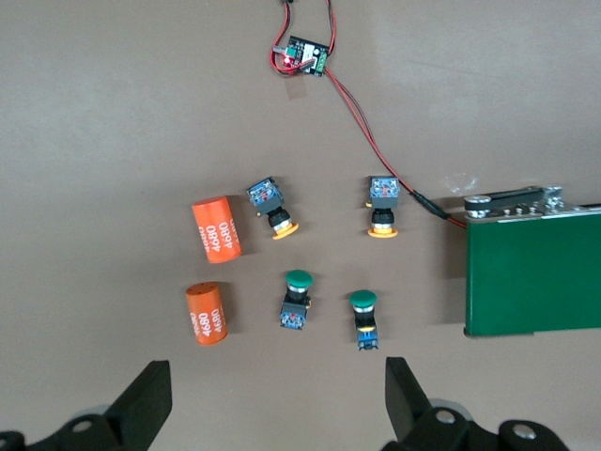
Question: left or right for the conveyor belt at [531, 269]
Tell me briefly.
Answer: Aligning the TCP with the conveyor belt at [531, 269] requires a shift to the right.

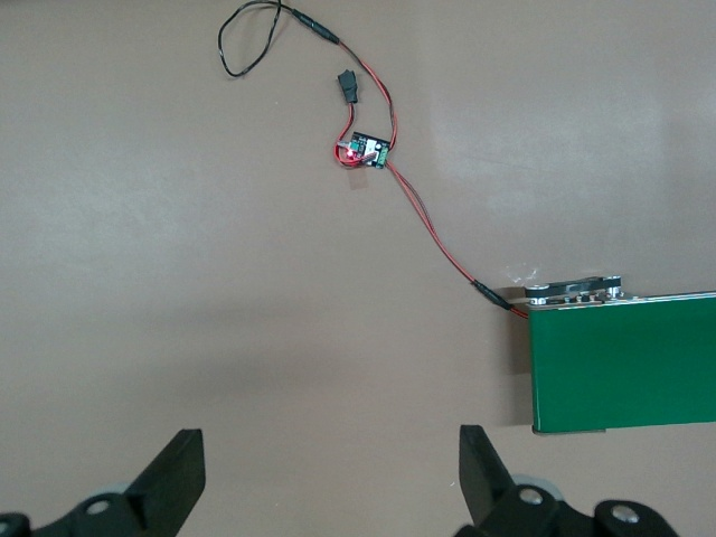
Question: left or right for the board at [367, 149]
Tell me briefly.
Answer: Aligning the TCP with the board at [367, 149] requires a shift to the right.

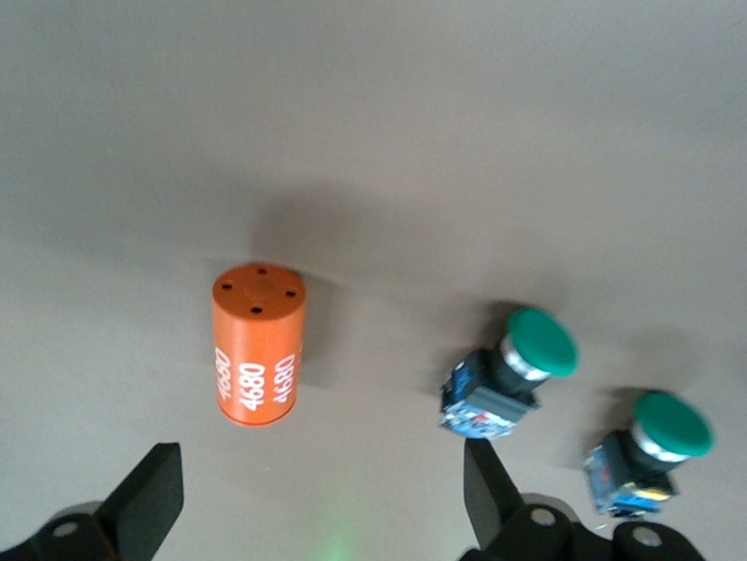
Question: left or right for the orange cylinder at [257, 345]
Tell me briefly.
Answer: Aligning the TCP with the orange cylinder at [257, 345] requires a shift to the left.

